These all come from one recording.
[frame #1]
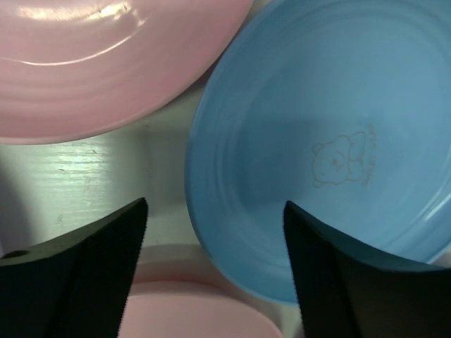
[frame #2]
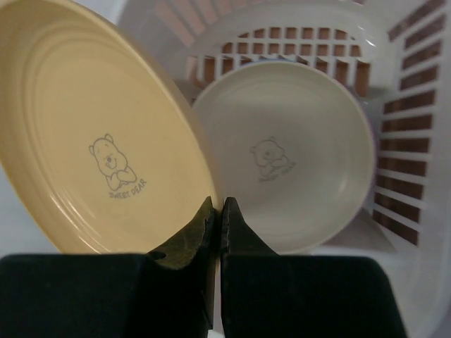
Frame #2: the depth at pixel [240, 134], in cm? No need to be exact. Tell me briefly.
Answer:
The z-distance from the camera to pixel [240, 134] is 33 centimetres.
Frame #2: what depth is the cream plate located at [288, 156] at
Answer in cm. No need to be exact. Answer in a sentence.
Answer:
The cream plate located at [288, 156] sits 32 centimetres from the camera.
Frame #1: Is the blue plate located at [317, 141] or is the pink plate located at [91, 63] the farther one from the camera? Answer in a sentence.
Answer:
Between the blue plate located at [317, 141] and the pink plate located at [91, 63], the more distant from the lens is the blue plate.
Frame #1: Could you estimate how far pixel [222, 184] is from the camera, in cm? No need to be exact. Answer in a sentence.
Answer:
The estimated depth of pixel [222, 184] from the camera is 16 centimetres.
